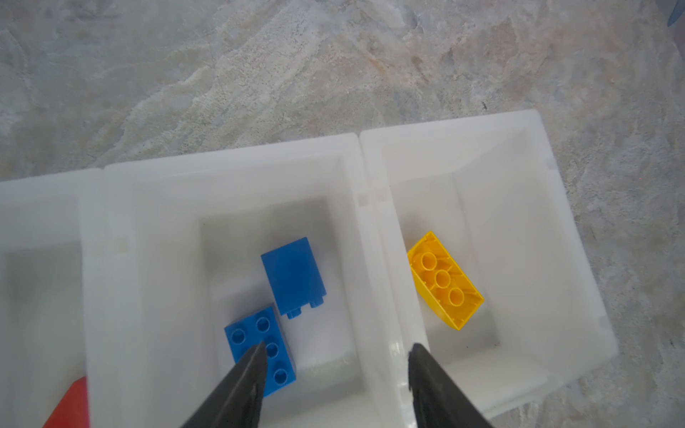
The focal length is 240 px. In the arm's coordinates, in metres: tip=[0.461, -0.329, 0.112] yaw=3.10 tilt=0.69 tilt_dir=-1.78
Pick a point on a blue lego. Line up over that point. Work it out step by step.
Blue lego: at (298, 289)
Spot straight below the gripper: (318, 318)
Error right in the picture ≈ -0.016 m
Error up in the picture ≈ 0.022 m
Picture right, in the arm's axes = (cos(yaw), sin(yaw)) = (cos(3.10), sin(3.10)) = (-0.999, 0.042)
Picture up, in the arm's axes = (-sin(yaw), cos(yaw)) = (-0.042, -0.999)
Move = error right × picture right + error up × picture up = -0.016 × (-0.999, 0.042) + 0.022 × (-0.042, -0.999) = (0.015, -0.023) m
New position = tip + move = (0.461, -0.329) + (0.015, -0.023) = (0.476, -0.352) m
Distance to move = √(0.015² + (-0.023)²) = 0.027 m
Already lined up (within 0.02 m)? 0.027 ≥ 0.02, so no
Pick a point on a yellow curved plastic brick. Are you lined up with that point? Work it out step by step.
Yellow curved plastic brick: at (448, 291)
Spot straight below the gripper: (318, 318)
Error right in the picture ≈ 0.095 m
Error up in the picture ≈ 0.018 m
Picture right, in the arm's axes = (cos(yaw), sin(yaw)) = (cos(3.10), sin(3.10)) = (-0.999, 0.042)
Picture up, in the arm's axes = (-sin(yaw), cos(yaw)) = (-0.042, -0.999)
Move = error right × picture right + error up × picture up = 0.095 × (-0.999, 0.042) + 0.018 × (-0.042, -0.999) = (-0.096, -0.014) m
New position = tip + move = (0.461, -0.329) + (-0.096, -0.014) = (0.365, -0.343) m
Distance to move = √((-0.096)² + (-0.014)²) = 0.097 m
Lined up (within 0.02 m)? 0.097 ≥ 0.02, so no
